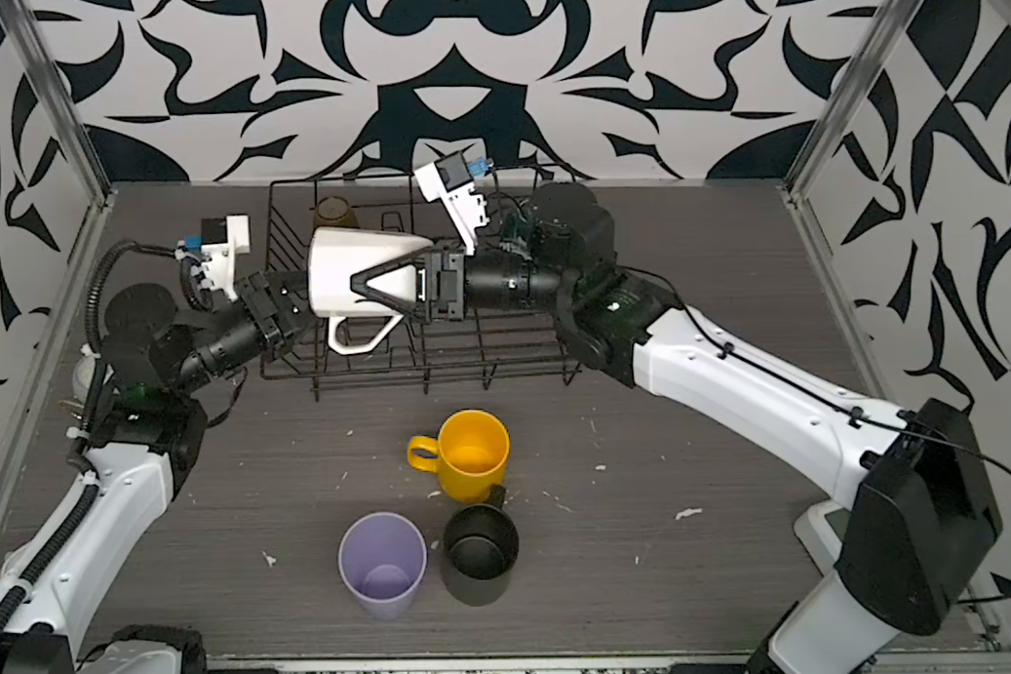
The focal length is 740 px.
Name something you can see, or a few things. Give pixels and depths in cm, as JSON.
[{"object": "lavender plastic cup", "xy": [383, 555], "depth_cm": 73.5}, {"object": "black mug", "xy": [481, 544], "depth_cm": 85.4}, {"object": "yellow mug", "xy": [469, 453], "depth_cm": 91.8}]
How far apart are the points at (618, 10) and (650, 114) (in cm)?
20.4
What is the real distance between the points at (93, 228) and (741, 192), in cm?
109.4
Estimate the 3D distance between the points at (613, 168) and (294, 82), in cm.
54.8
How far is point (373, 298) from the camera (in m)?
0.654
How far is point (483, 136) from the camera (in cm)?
120.1
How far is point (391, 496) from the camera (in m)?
0.900
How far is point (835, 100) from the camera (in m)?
1.135
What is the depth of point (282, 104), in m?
1.163
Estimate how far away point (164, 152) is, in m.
1.230
